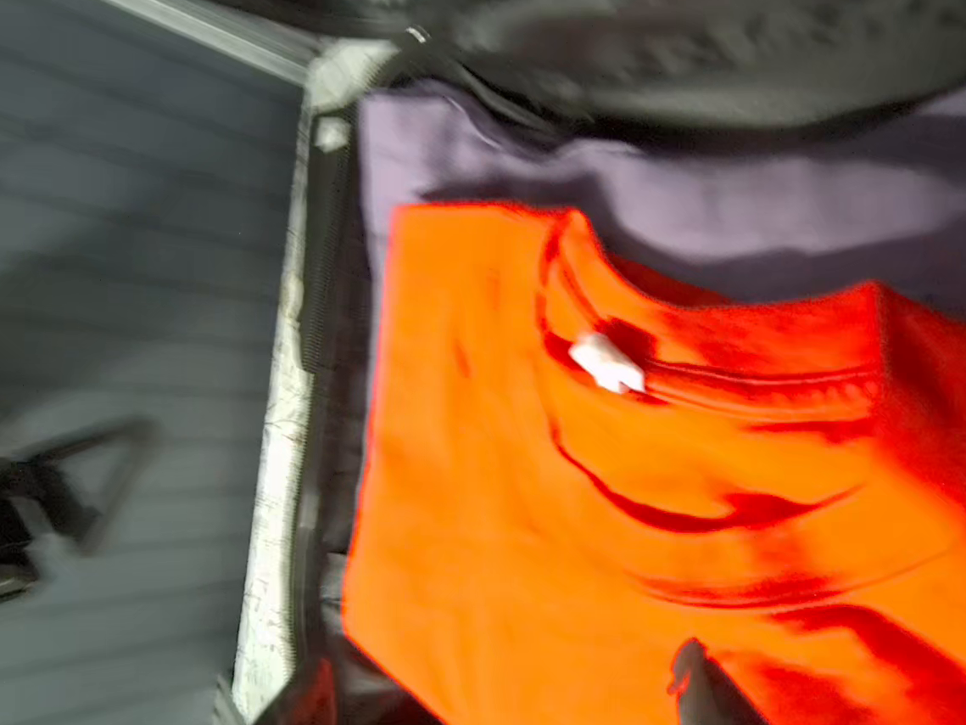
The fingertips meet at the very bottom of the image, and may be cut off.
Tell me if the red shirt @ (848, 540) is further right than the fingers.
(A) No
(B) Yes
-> (B) Yes
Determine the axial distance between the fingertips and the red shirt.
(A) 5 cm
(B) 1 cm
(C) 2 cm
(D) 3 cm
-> (A) 5 cm
